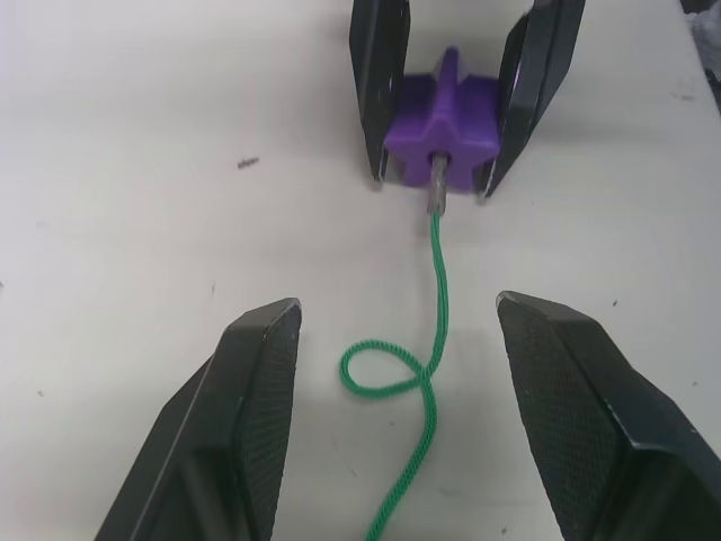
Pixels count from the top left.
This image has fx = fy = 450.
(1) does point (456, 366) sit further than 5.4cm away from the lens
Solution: yes
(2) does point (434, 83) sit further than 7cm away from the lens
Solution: yes
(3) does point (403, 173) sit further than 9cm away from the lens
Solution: yes
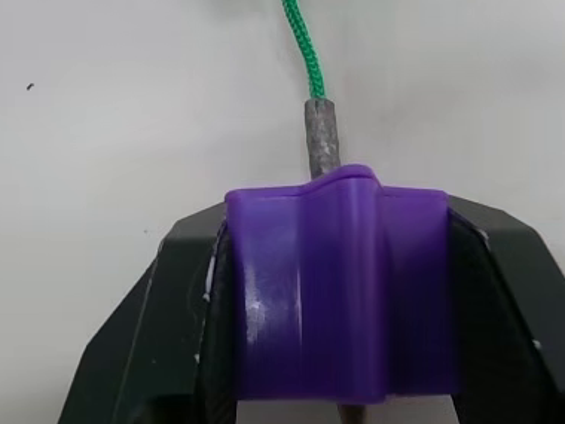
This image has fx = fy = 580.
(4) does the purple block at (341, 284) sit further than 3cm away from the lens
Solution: yes
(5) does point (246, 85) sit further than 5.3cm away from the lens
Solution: yes
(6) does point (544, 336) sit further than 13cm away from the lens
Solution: no
